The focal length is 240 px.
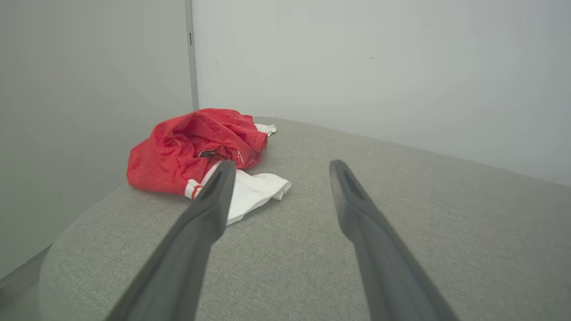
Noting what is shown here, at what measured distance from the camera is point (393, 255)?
0.062 m

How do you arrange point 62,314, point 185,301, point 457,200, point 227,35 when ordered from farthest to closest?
1. point 227,35
2. point 457,200
3. point 62,314
4. point 185,301

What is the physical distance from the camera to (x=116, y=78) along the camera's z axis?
0.621 metres

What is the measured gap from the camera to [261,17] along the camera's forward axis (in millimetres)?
699

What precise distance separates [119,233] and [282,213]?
7.54 inches

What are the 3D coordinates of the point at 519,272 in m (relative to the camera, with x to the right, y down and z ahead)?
(0.252, 0.122, 0.243)

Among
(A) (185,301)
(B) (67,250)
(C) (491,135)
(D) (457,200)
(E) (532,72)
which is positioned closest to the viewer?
(A) (185,301)

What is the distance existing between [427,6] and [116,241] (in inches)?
29.86

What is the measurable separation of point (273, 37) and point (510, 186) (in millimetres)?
674

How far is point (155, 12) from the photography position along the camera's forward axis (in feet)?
2.155

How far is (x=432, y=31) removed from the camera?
561mm

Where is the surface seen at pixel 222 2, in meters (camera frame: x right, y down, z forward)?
(-0.196, -0.493, 0.722)

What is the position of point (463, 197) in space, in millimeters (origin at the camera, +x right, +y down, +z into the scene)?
(266, 56, 350)

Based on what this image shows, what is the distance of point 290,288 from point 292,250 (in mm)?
39

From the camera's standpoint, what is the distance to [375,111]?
27.16 inches

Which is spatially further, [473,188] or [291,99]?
[291,99]

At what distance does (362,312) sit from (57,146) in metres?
0.693

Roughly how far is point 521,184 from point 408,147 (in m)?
0.200

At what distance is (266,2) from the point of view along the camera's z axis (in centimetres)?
67.5

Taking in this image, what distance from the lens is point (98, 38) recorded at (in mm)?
550

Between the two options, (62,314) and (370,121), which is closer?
(62,314)

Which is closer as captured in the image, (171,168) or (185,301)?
(185,301)

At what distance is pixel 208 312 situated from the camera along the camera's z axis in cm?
21.6
